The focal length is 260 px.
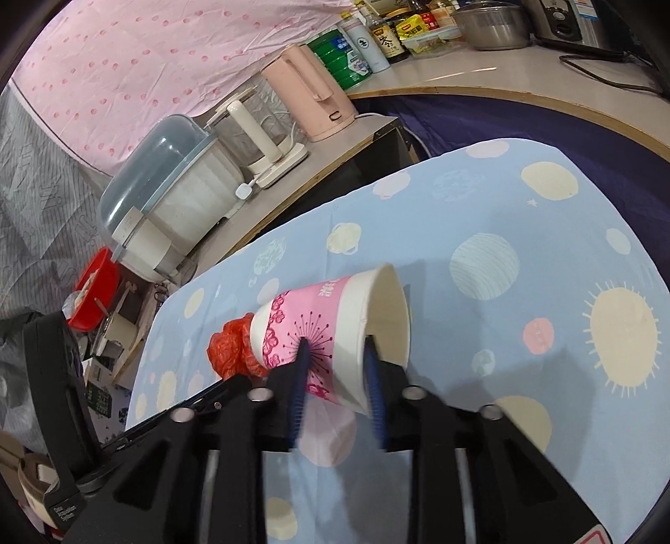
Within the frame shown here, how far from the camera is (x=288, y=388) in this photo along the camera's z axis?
8.6cm

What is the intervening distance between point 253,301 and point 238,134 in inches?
17.95

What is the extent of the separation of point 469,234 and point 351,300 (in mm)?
104

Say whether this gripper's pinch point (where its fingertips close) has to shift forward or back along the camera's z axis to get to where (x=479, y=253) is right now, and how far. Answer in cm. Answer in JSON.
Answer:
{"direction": "forward", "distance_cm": 2.1}

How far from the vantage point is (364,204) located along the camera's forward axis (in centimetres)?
24.3

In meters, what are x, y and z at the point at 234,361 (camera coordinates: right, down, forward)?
(-0.073, 0.057, 0.169)

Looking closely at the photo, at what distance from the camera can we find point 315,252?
9.39 inches

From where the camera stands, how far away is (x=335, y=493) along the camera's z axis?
11.4 centimetres

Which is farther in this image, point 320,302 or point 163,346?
point 163,346

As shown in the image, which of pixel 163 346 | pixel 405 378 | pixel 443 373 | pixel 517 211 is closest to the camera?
pixel 405 378

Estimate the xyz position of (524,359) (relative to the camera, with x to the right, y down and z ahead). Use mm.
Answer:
(97, 40, 105)

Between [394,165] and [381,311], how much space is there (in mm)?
451

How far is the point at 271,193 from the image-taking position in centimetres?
51.4

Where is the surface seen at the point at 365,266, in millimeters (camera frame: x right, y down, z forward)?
(21, -11, 195)

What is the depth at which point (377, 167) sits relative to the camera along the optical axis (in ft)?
1.59

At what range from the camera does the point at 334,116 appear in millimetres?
512

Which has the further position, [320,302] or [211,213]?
[211,213]

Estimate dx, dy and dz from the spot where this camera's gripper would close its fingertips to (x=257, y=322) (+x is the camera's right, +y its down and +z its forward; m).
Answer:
(-0.052, -0.010, 0.029)

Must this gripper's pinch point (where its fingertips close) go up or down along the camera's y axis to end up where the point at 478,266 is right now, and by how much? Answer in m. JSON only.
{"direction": "up", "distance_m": 0.046}

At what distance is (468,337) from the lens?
129 millimetres

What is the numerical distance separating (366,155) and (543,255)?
411mm

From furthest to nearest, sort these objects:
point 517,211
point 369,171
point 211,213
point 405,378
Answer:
point 211,213, point 369,171, point 517,211, point 405,378

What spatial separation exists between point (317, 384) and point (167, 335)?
0.34 meters

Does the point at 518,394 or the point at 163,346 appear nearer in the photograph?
the point at 518,394

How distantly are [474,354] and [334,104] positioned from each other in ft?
1.93

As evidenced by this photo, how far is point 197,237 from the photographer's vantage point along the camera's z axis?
555 mm

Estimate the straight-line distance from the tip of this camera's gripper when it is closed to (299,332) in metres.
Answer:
0.02
